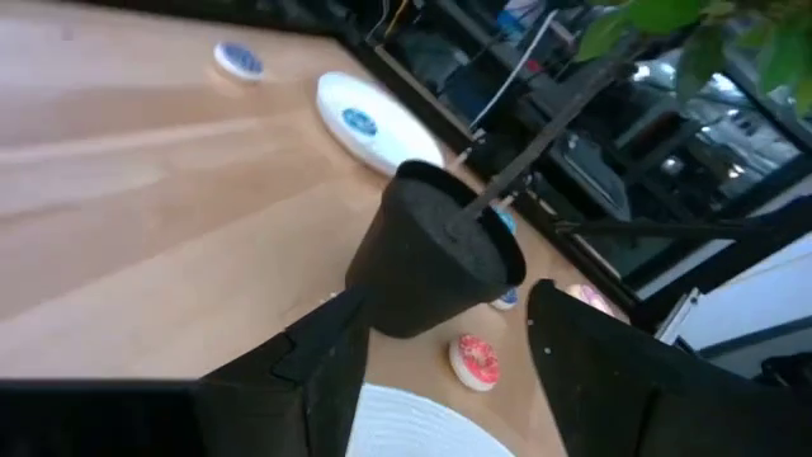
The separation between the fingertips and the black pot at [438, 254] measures 15 cm.
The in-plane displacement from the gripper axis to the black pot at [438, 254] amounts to 1 cm to the right and 4 cm down.
